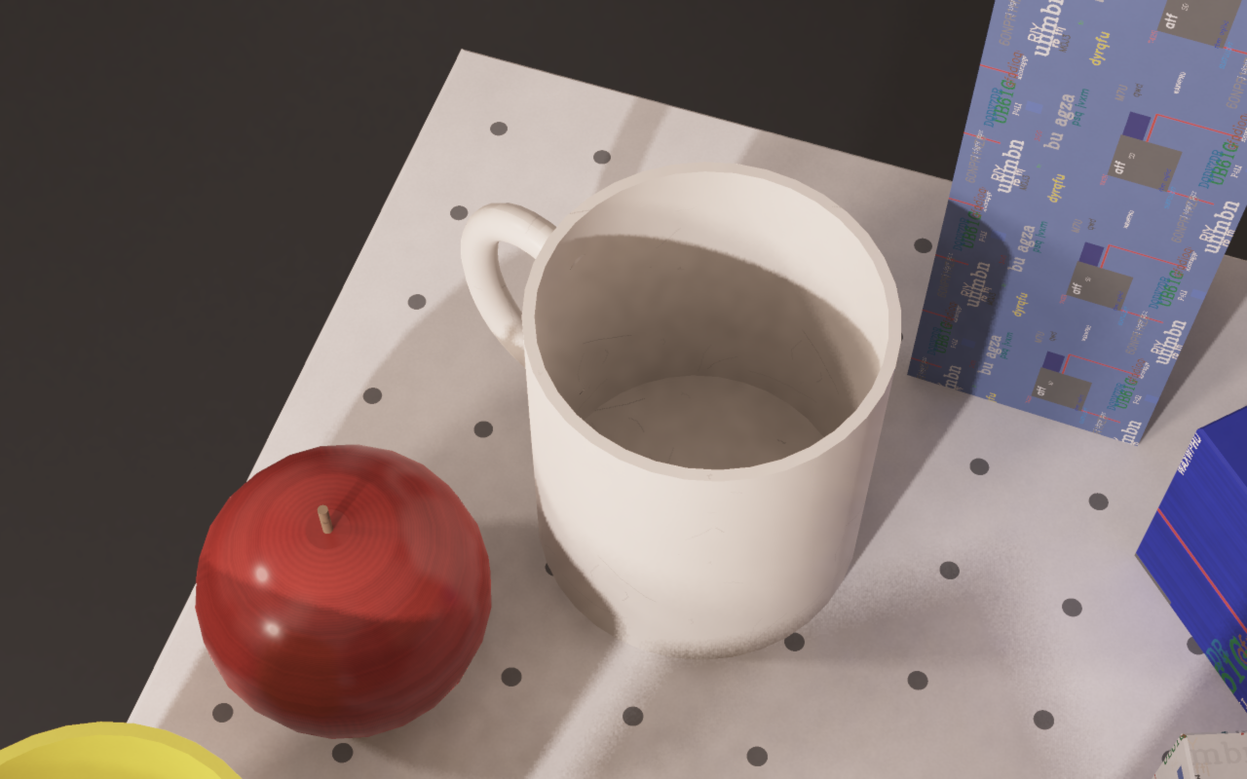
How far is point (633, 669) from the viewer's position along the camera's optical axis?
54.2 centimetres

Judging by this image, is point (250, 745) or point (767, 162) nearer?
point (250, 745)

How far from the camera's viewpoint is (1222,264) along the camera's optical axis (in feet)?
1.998

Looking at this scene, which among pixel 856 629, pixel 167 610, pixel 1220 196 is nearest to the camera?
pixel 1220 196

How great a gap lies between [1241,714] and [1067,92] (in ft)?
0.594

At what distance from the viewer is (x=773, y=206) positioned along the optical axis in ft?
1.662

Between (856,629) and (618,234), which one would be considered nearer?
(618,234)

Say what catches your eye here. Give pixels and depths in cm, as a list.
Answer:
- mug (700, 376): 58.4 cm

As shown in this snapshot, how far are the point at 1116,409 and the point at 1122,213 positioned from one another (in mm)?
87

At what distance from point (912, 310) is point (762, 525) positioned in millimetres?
145

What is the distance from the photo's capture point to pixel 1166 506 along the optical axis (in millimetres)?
529

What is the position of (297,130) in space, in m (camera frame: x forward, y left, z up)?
(1.405, 0.227, 0.180)

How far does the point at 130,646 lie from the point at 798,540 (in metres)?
0.797

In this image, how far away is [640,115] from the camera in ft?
2.093

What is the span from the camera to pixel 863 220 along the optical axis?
0.617 meters

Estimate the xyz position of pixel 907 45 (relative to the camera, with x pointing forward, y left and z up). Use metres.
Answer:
(1.445, -0.204, 0.247)

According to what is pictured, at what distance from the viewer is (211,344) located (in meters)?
1.316

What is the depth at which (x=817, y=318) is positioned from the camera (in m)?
0.533
